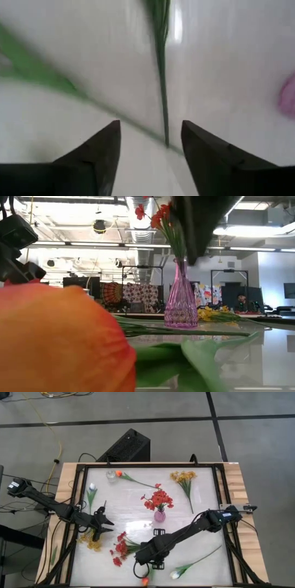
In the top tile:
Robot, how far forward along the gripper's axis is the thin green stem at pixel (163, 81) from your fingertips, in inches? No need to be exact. 3
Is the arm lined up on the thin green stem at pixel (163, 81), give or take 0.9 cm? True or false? false
